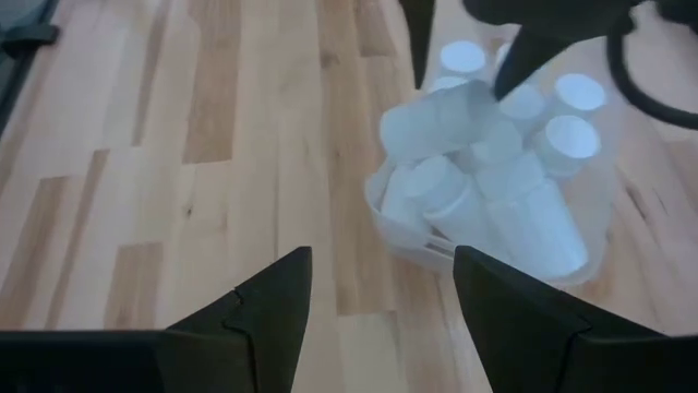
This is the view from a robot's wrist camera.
State the distance between the gripper fingertips and the bottle at 527,206. Measure in millimetres. A rough figure will do. Spell it out.
One hundred twenty-six millimetres.
The gripper tips — how far from the white cap at 437,181? Measure in millimetres. A rough figure will do. Spell it out.
One hundred twenty-six millimetres.
